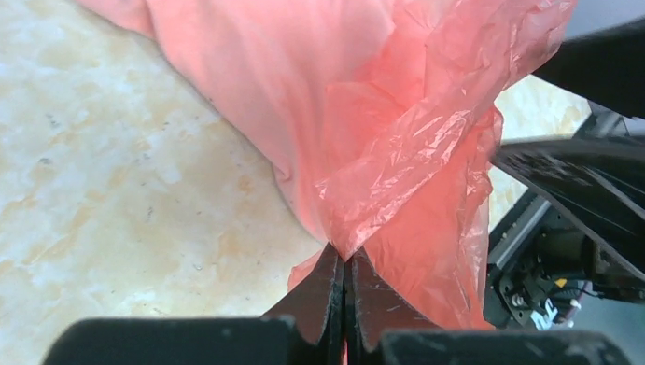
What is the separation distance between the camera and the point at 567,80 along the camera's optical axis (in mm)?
197

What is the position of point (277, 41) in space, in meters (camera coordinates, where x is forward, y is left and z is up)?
(0.329, 0.035, 0.113)

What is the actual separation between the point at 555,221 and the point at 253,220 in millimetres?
399

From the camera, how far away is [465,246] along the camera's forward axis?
0.485 feet

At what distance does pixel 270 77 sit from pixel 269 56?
18 millimetres

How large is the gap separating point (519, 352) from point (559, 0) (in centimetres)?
16.1

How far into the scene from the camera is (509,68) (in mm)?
146

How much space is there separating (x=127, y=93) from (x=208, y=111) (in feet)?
0.183

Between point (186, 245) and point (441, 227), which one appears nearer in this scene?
point (441, 227)

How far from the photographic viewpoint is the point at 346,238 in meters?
0.119

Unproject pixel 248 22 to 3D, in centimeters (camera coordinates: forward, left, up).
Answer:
(31.4, 5.6, 12.1)

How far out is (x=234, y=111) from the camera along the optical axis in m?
0.314

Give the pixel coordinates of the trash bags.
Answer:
(391, 139)

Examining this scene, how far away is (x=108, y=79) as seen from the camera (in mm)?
285

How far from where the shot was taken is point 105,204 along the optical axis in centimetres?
27.7

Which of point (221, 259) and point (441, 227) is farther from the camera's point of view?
point (221, 259)

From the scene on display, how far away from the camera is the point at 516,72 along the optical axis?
0.486ft

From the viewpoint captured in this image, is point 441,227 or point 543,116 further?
point 543,116
